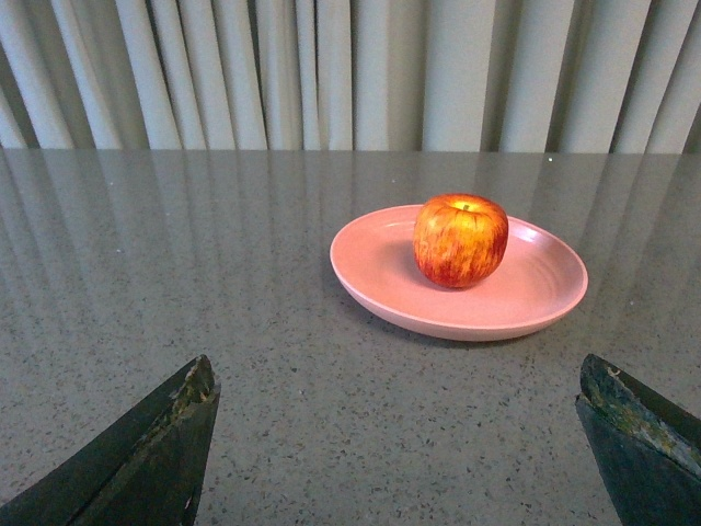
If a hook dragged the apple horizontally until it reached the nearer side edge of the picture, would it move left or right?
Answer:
right
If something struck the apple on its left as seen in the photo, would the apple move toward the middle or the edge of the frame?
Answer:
the edge
